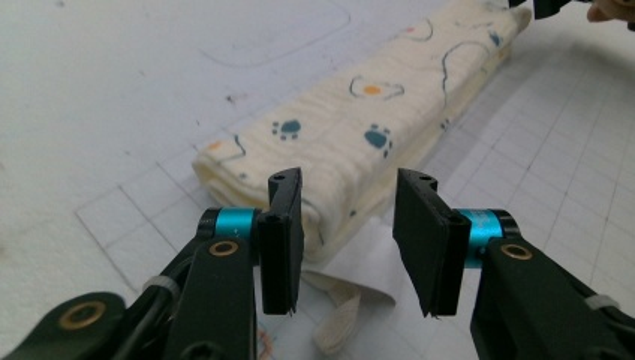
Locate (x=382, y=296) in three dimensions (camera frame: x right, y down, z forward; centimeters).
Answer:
(2.7, 4.9, 13.6)

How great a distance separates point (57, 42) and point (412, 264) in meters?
0.248

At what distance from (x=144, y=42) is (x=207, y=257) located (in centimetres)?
21.0

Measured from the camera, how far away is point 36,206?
136 millimetres

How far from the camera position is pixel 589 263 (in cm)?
16.5

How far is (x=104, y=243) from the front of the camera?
131 millimetres

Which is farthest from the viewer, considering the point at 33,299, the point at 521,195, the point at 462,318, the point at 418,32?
the point at 418,32

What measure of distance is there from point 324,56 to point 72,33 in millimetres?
169

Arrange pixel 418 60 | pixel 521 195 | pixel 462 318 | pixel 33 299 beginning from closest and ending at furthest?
pixel 33 299
pixel 462 318
pixel 521 195
pixel 418 60

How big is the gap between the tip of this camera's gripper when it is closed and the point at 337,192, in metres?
0.007

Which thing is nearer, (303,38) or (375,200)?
(375,200)

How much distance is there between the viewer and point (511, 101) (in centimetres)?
24.7

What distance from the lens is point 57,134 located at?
160mm

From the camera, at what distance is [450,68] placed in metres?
0.209

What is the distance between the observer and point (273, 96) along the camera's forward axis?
20.5cm

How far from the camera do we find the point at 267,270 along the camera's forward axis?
74 millimetres

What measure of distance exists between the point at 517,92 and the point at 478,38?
0.055 m

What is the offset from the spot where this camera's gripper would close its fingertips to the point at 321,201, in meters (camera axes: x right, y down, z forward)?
(-0.008, 0.000, -0.003)

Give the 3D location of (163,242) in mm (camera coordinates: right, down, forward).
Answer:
(-64, 26, 135)

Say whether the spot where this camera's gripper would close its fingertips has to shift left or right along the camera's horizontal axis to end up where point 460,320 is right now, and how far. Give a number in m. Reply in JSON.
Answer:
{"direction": "right", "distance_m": 0.050}

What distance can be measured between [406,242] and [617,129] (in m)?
0.260

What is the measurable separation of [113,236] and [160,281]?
8.7 centimetres

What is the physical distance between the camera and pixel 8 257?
0.122 metres

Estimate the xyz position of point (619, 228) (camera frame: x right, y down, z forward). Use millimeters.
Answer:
(171, 28, 183)

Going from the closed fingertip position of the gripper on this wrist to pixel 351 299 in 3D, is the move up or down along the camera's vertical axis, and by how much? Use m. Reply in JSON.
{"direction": "down", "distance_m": 0.041}

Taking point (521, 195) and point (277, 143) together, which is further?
point (521, 195)

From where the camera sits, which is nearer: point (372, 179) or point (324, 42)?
point (372, 179)
